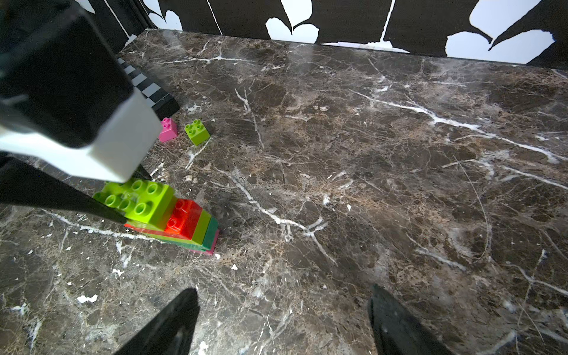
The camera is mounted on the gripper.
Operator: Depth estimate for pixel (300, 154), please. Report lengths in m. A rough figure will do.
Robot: 0.32
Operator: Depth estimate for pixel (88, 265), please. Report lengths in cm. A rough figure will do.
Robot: 28
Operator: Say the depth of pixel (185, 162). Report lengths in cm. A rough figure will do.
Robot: 35
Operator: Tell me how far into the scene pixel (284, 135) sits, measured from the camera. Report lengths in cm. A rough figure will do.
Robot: 34
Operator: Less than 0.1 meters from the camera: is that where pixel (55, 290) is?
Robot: no
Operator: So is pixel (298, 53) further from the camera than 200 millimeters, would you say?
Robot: yes
